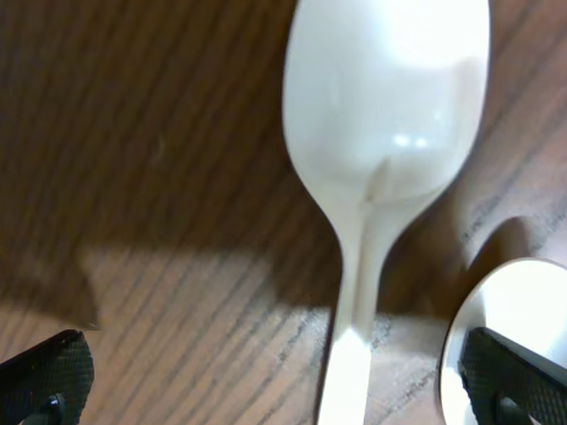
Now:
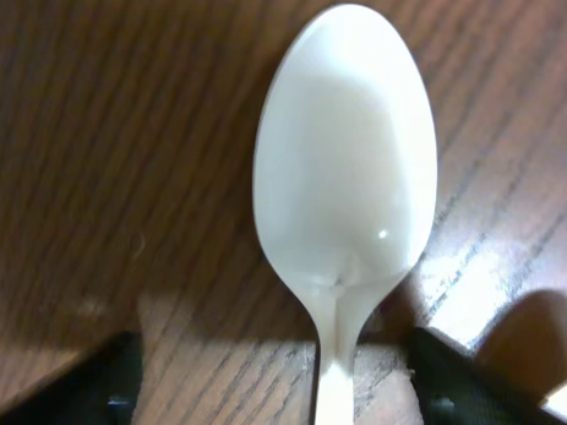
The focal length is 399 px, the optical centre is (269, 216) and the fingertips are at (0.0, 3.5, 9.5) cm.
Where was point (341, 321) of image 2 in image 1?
[366, 250]
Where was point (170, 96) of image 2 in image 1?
out of view
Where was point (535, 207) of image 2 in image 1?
out of view
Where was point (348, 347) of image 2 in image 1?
[370, 288]
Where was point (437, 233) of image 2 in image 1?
[479, 151]
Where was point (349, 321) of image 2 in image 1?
[375, 248]
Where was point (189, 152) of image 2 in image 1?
[216, 45]
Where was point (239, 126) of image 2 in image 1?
[272, 17]
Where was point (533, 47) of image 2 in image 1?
out of view
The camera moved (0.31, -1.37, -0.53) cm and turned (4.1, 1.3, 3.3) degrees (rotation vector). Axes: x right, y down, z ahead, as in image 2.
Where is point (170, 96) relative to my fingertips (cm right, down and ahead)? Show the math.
Same point in image 1: out of view, so can't triangulate
Depth by eye ≈ 8.3 cm
Right of the camera = (x - centre x) × depth / focal length = (170 - 269) × 8.3 / 399 = -2.1 cm
Down from the camera = (y - centre y) × depth / focal length = (96 - 216) × 8.3 / 399 = -2.5 cm
Offset = (right, down, depth) - fingertips = (-2.1, -2.5, 8.3) - (0.0, 3.5, 9.5) = (-2.1, -6.0, -1.2) cm
If I closed now, would that point be between the fingertips? no
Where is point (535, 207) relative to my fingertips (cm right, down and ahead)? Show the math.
Same point in image 1: out of view, so can't triangulate
Depth by eye ≈ 8.5 cm
Right of the camera = (x - centre x) × depth / focal length = (535 - 269) × 8.5 / 399 = 5.7 cm
Down from the camera = (y - centre y) × depth / focal length = (207 - 216) × 8.5 / 399 = -0.2 cm
Offset = (right, down, depth) - fingertips = (5.7, -0.2, 8.5) - (0.0, 3.5, 9.5) = (5.7, -3.7, -1.0) cm
If I closed now, would that point be between the fingertips? no
